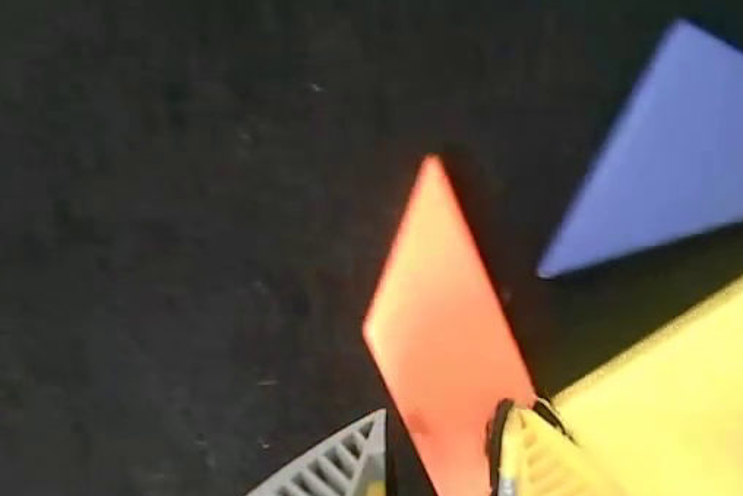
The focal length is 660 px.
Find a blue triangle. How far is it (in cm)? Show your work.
Pixel: (708, 142)
Edge pixels: (671, 26), (728, 223)
Size in pixels = sqrt((728 - 671)^2 + (223 - 26)^2) = 205 px
Physical size: about 3.7 cm
Depth = focal length * physical size / size in pixels = 660 * 3.7 / 205 = 11.9 cm
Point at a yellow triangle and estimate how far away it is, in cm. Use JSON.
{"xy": [723, 413], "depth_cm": 13.6}
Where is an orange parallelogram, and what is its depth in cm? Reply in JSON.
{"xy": [438, 332], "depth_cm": 13.4}
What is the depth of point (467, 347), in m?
0.134
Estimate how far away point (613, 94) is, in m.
0.124
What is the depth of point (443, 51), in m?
0.124
